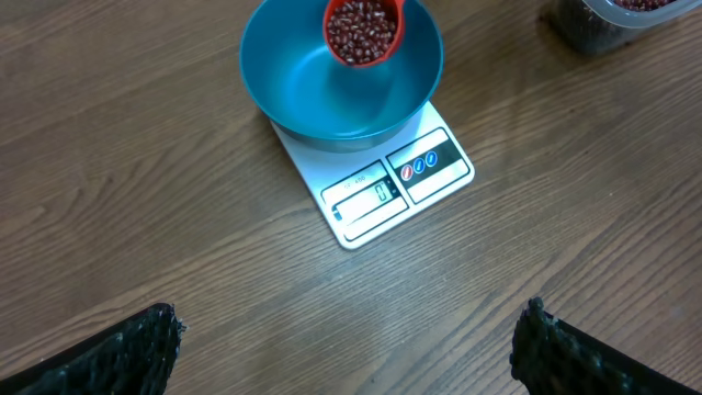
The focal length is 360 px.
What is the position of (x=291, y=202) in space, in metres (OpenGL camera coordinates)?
(-0.061, -0.004, -0.358)

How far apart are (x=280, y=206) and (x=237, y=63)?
18.3 cm

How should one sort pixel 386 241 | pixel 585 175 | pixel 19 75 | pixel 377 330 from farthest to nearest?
pixel 19 75, pixel 585 175, pixel 386 241, pixel 377 330

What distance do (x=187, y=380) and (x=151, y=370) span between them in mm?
270

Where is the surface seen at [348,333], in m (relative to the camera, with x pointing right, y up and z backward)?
(-0.004, -0.121, -0.320)

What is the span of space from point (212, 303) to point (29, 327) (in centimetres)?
16.6

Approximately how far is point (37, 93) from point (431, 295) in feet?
1.577

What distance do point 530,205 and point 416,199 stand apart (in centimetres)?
11.9

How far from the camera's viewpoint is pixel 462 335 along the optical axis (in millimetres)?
320

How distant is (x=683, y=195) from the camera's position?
361 mm

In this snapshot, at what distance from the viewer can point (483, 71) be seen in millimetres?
406

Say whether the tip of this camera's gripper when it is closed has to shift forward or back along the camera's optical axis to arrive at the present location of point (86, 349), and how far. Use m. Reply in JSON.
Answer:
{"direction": "back", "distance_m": 0.028}

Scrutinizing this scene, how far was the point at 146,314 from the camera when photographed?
0.083 meters

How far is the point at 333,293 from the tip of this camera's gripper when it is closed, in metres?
0.243

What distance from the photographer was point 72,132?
38.2 centimetres

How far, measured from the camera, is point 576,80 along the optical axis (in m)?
0.404

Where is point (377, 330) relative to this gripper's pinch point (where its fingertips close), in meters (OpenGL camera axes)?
(0.024, -0.086, -0.226)

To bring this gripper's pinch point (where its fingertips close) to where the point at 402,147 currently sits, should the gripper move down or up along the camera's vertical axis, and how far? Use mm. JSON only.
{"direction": "up", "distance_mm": 84}

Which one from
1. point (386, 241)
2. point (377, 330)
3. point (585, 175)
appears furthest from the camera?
point (585, 175)

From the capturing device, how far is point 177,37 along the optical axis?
421mm

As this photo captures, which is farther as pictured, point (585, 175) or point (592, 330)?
point (585, 175)

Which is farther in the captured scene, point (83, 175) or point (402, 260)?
point (83, 175)

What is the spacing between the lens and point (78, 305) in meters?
0.326

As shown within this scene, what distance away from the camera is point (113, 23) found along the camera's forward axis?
0.427m

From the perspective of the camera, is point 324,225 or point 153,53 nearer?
point 324,225

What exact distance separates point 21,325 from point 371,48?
1.299 ft

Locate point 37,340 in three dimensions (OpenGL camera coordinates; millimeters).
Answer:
(-282, -128, -317)
